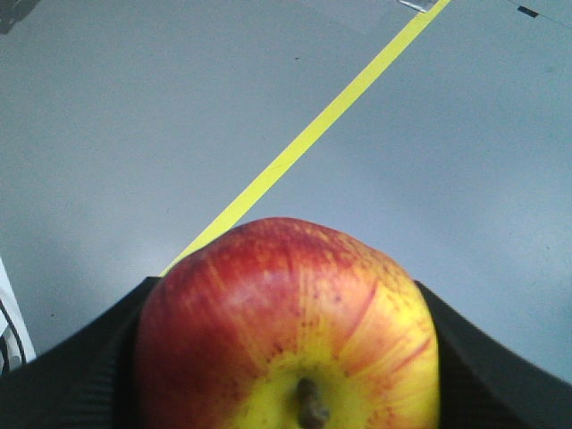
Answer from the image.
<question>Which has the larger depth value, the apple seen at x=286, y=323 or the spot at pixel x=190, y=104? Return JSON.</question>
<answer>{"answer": "spot at pixel x=190, y=104"}</answer>
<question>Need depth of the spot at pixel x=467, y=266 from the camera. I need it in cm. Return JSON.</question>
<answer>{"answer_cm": 113.6}</answer>
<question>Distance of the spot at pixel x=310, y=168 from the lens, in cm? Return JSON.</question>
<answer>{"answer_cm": 133.8}</answer>
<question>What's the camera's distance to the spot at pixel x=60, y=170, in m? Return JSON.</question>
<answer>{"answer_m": 1.466}</answer>
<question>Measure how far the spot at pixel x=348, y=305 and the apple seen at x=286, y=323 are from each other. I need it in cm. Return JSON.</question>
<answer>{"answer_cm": 1.3}</answer>
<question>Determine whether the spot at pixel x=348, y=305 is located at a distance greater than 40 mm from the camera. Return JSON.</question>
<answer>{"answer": true}</answer>
